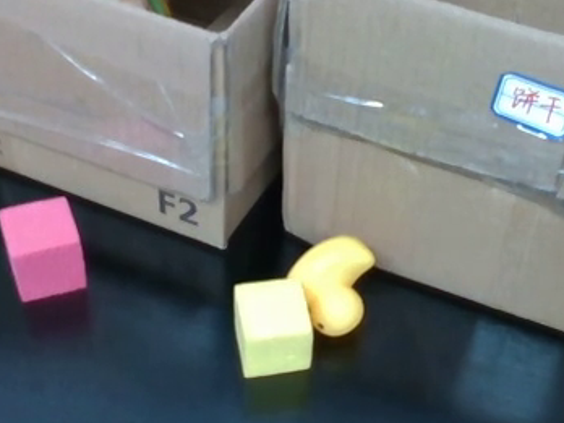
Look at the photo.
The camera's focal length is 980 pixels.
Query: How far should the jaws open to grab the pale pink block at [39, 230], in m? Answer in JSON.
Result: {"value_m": 0.036}
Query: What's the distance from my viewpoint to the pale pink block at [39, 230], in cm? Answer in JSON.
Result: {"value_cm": 53.3}
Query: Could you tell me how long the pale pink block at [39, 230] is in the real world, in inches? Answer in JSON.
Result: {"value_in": 2.1}
